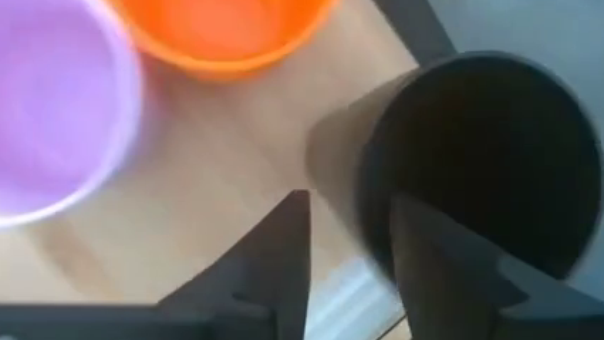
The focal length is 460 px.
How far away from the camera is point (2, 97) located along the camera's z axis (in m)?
0.196

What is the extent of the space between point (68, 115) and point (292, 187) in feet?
0.367

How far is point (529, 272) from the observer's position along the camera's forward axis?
0.069 metres

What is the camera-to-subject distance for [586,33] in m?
1.005

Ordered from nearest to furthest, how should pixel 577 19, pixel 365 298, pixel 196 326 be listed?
pixel 196 326
pixel 365 298
pixel 577 19

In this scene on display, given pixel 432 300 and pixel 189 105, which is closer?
pixel 432 300

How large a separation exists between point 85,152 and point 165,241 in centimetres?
5.6

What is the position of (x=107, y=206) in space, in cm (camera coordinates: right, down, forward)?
(-9.3, 1.7, 22.0)

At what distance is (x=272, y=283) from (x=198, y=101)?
6.69 inches

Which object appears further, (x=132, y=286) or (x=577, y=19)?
(x=577, y=19)

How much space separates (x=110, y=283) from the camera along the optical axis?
22.6 cm

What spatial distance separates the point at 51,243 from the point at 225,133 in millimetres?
97

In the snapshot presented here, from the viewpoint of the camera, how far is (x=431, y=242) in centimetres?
8.0

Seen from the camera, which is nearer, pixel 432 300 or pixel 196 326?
pixel 196 326

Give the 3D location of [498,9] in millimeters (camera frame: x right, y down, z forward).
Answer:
(420, -344, 959)

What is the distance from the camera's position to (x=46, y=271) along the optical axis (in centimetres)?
22.0

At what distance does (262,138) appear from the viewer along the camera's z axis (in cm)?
22.9

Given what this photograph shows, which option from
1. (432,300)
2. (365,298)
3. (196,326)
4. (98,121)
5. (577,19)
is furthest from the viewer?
(577,19)

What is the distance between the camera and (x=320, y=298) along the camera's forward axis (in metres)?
0.242

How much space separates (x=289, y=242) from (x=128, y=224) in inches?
6.43

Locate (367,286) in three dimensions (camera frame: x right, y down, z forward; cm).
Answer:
(3.5, 6.2, 24.5)

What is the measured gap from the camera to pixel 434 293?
2.94 inches

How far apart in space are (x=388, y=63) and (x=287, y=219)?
0.545 ft
